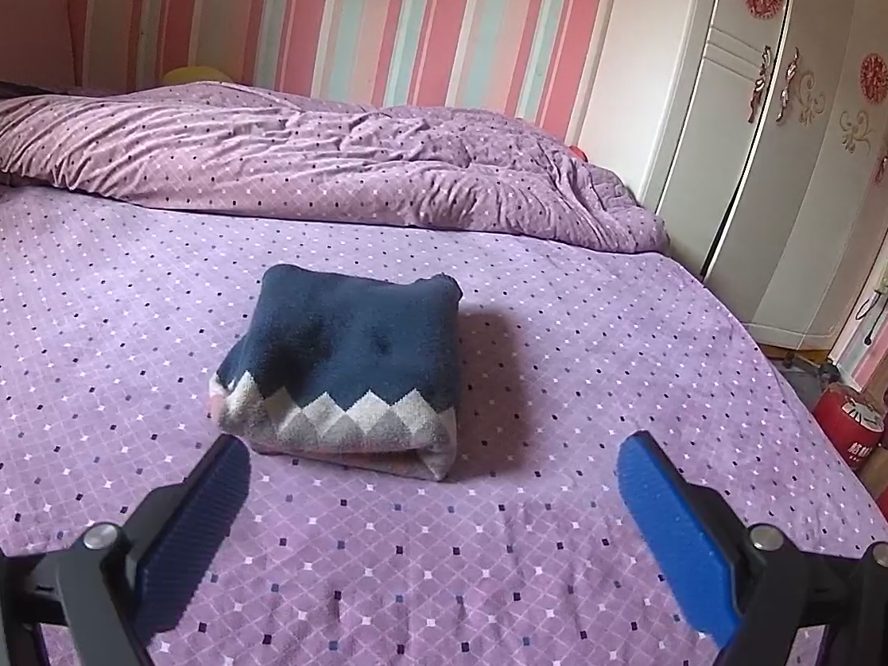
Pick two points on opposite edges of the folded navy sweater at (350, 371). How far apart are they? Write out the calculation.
Real size ~ 27.2 cm
Edge pixels: (220, 363), (460, 378)
Size in pixels = sqrt((460 - 220)**2 + (378 - 363)**2) = 240 px
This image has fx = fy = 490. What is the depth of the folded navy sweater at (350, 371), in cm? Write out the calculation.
Depth = focal length * real size / size in pixels = 490 * 27.2 / 240 = 55.5 cm
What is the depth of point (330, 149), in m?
1.069
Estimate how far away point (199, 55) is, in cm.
161.1
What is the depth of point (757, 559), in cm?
6.4
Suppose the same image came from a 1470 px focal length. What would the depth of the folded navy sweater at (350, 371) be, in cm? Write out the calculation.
Depth = focal length * real size / size in pixels = 1470 * 27.2 / 240 = 166.6 cm
